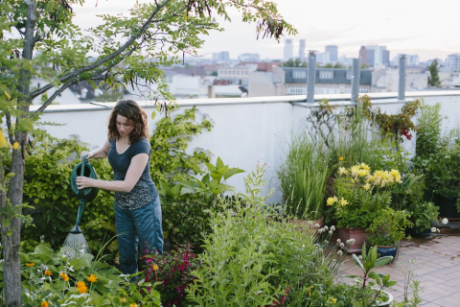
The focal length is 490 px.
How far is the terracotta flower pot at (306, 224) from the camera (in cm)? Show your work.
Opposite edges: (289, 222), (323, 221)
Real size ≈ 35.5 cm
Size in pixels = sqrt((323 - 289)^2 + (222 - 221)^2) = 34 px
Distance from the camera = focal length * real size / size in pixels = 490 * 35.5 / 34 = 511.6 cm
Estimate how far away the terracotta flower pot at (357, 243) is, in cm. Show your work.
Opposite edges: (338, 237), (366, 237)
Real size ≈ 28.7 cm
Size in pixels = 366 - 338 = 28 px
Distance from the camera = focal length * real size / size in pixels = 490 * 28.7 / 28 = 502.2 cm
